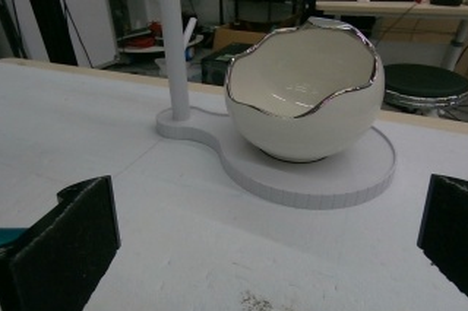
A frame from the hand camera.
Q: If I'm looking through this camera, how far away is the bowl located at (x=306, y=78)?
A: 30 cm
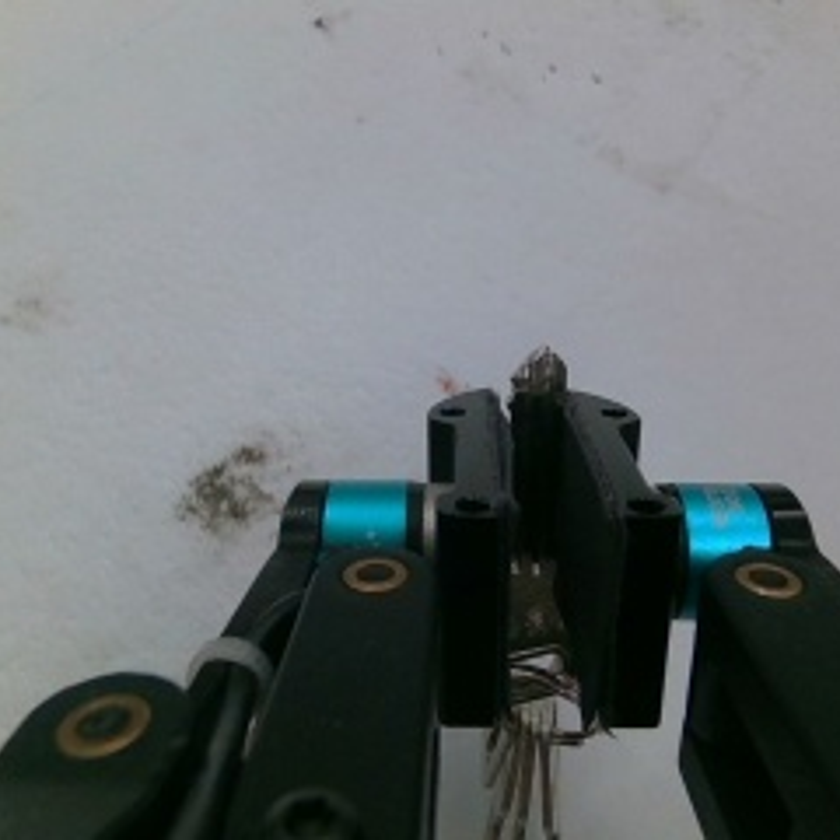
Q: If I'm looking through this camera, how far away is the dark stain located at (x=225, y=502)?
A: 17 cm
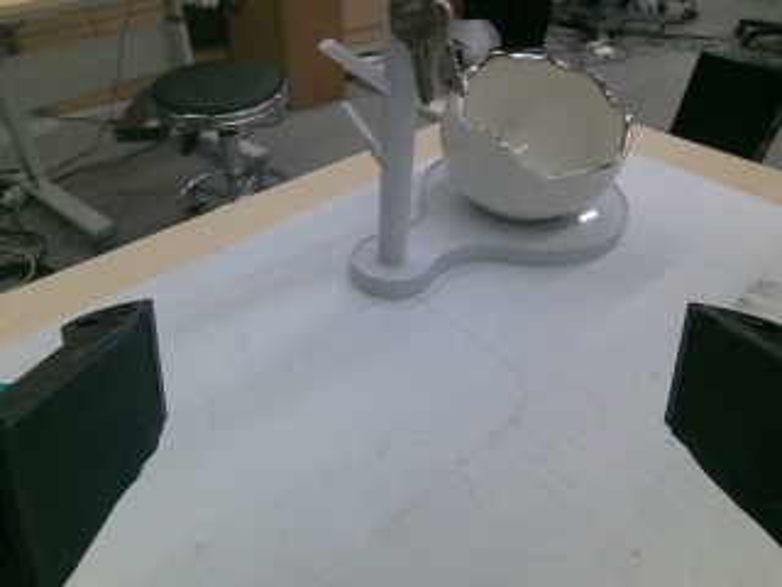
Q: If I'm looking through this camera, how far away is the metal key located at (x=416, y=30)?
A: 26 cm
